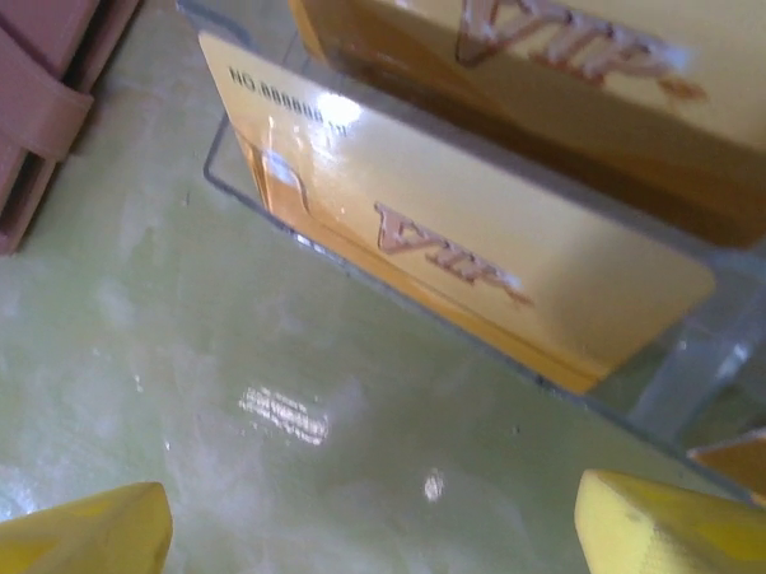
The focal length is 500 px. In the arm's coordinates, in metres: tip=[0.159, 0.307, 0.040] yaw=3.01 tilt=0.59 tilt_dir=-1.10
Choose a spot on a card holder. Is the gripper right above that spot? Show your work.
Card holder: at (9, 121)
Spot straight below the gripper: (413, 461)
Offset right in the picture ≈ -0.110 m
Offset up in the picture ≈ 0.094 m
Picture right, in the arm's axes = (cos(yaw), sin(yaw)) = (cos(3.01), sin(3.01)) = (-0.991, 0.131)
Picture up, in the arm's axes = (-sin(yaw), cos(yaw)) = (-0.131, -0.991)
Move = offset right × picture right + offset up × picture up = -0.110 × (-0.991, 0.131) + 0.094 × (-0.131, -0.991) = (0.097, -0.108) m
Goal = tip + move = (0.159, 0.307) + (0.097, -0.108) = (0.256, 0.199) m
Distance to move = √(0.097² + (-0.108)²) = 0.145 m
Lined up (within 0.02 m)? 0.145 ≥ 0.02, so no
